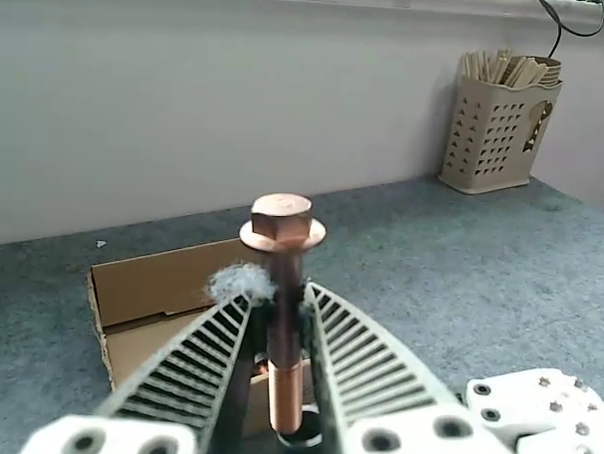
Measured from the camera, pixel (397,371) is 8.5 centimetres away.
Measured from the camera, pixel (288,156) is 57.0 centimetres away.
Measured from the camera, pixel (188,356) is 9.0 centimetres away.
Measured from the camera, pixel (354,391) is 8.2 centimetres away.
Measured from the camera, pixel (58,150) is 44.1 centimetres away.
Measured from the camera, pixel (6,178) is 43.0 centimetres away.
